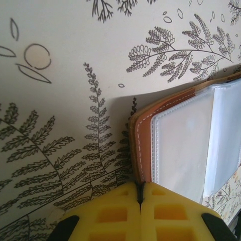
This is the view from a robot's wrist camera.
Do we move right or left to line up with the wallet at (189, 140)?
right
Along the gripper's pointing direction, how far is the fingertip plane from the wallet at (189, 140) (meters)? Just the number.
0.030
